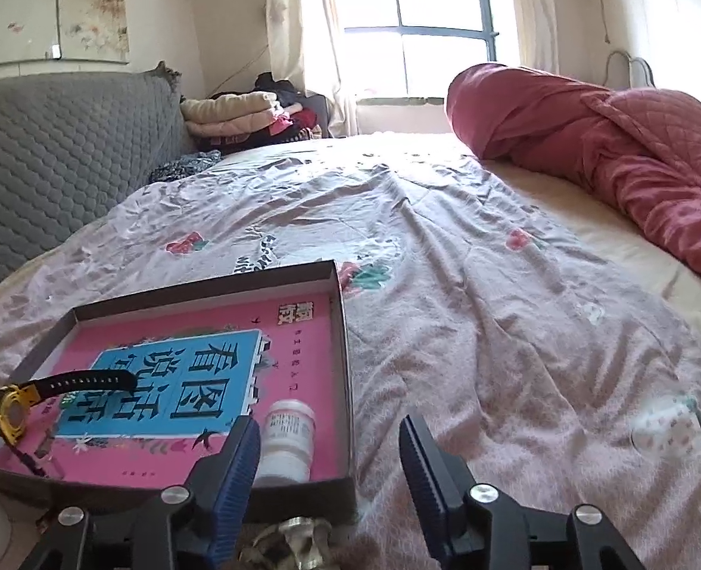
> Check if the brass-coloured metal fitting is closer to camera than the point at <588, 307>.
Yep
> Camera distance of the point at <266, 85>?
235.0 centimetres
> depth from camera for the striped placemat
No striped placemat in this image
